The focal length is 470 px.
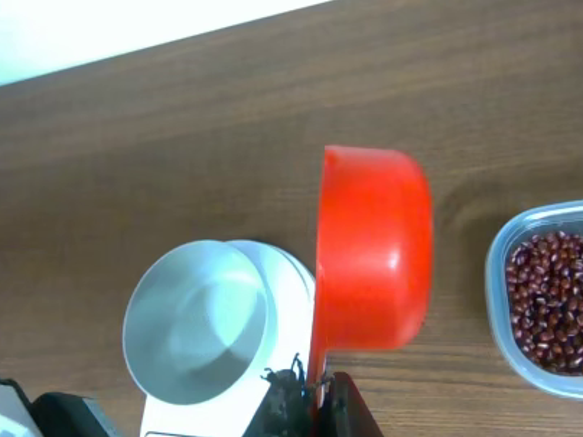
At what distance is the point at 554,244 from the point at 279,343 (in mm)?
208

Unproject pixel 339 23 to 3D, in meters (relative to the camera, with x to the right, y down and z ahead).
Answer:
(0.054, -0.216, 0.519)

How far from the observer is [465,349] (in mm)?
343

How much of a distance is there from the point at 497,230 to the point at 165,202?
0.33 m

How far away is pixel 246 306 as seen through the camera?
1.237ft

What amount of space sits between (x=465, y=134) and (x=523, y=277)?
16.2cm

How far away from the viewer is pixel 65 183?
0.58m

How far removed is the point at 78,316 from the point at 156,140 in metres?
0.21

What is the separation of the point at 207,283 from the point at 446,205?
0.21 metres

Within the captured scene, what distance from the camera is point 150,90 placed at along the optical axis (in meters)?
0.59

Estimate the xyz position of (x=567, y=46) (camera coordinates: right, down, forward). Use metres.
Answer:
(0.251, -0.156, 0.409)

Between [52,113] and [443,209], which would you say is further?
[52,113]

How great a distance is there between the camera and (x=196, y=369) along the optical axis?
0.37 meters

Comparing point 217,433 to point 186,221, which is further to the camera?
point 186,221

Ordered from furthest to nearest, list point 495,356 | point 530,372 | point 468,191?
point 468,191, point 495,356, point 530,372

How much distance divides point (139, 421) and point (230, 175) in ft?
0.81

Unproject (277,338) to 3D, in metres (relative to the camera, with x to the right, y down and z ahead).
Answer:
(-0.010, 0.091, 0.357)

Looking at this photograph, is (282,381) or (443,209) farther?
(443,209)

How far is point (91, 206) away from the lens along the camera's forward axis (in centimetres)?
54.8

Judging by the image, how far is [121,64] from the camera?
0.63 meters

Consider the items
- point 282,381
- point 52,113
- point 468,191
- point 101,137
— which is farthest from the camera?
point 52,113

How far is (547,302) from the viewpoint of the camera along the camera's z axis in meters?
0.29

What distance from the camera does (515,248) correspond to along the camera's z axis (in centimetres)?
30.1
